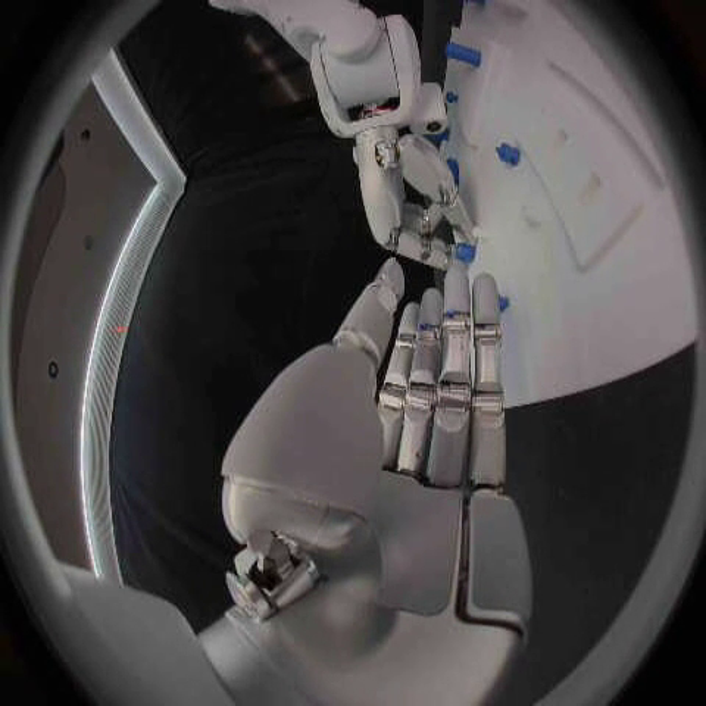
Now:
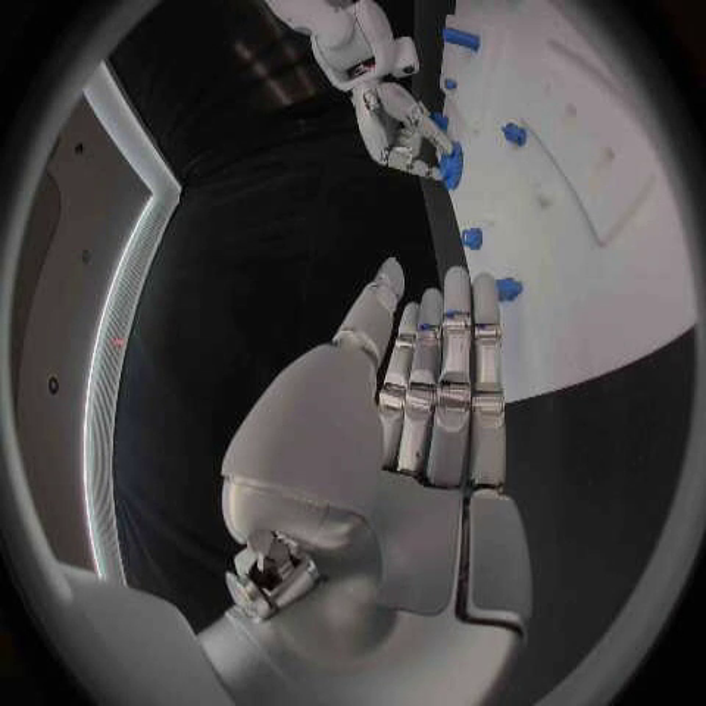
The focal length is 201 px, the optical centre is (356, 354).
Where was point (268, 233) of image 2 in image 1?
[271, 229]
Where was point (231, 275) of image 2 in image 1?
[233, 269]
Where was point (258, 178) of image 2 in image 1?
[262, 173]
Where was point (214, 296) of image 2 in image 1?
[215, 289]
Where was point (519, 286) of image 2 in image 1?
[508, 301]
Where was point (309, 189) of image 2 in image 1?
[313, 187]
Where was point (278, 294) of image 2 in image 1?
[279, 291]
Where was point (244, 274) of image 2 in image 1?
[246, 269]
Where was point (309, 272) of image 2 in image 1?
[310, 271]
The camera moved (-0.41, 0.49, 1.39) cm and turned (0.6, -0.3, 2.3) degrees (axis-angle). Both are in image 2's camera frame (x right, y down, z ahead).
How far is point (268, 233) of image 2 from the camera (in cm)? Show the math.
Same point in image 1: (271, 229)
Lens distortion: too large to triangulate
Estimated depth: about 72.2 cm
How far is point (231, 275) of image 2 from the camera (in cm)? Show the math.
Same point in image 1: (233, 269)
Lens distortion: too large to triangulate
Estimated depth: about 66.3 cm
